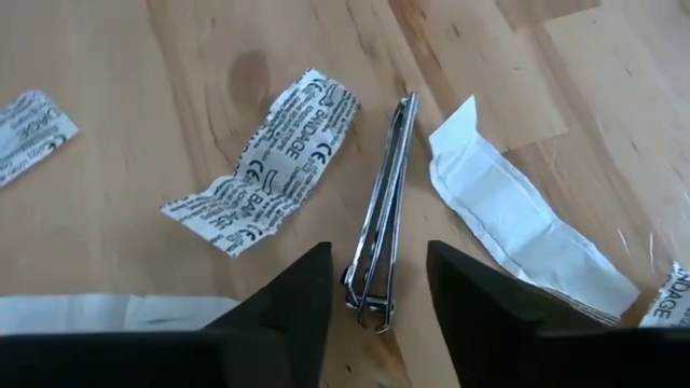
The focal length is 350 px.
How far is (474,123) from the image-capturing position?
12.5cm

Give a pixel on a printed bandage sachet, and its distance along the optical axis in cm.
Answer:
[265, 162], 11.9 cm

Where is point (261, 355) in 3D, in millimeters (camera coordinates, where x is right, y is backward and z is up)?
(-12, -45, -21)

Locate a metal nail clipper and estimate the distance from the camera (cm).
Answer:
[384, 207], 11.9 cm

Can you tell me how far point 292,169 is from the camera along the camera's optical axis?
4.64 inches

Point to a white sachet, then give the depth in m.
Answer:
(526, 224), 0.116 m

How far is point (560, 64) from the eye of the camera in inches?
5.48

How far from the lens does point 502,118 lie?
131mm

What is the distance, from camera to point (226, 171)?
0.124m

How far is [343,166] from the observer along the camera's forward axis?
0.125 meters

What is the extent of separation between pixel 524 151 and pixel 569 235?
3.3 centimetres

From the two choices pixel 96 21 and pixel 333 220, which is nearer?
pixel 333 220

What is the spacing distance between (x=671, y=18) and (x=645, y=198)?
8.6 cm

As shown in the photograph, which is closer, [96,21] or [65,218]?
[65,218]

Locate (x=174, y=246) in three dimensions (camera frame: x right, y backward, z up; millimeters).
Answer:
(-59, -115, -17)

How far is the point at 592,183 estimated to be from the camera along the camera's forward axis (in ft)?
0.403

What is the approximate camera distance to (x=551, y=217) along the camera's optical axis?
11.7 centimetres

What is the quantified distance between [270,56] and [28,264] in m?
0.110

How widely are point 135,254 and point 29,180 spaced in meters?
0.050
